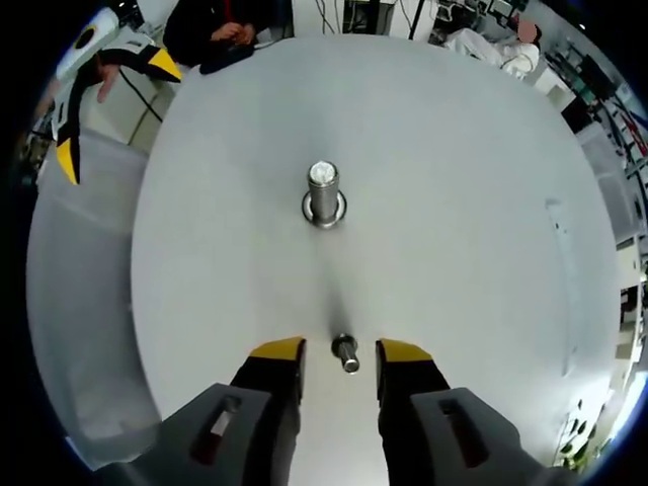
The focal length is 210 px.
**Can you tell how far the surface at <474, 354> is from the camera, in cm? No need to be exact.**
15

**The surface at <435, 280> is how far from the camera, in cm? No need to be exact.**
17

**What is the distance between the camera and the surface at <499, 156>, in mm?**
209

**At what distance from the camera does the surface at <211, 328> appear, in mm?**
159

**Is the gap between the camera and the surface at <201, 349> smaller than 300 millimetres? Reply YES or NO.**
YES.

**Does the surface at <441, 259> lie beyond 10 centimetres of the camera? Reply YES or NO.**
YES.

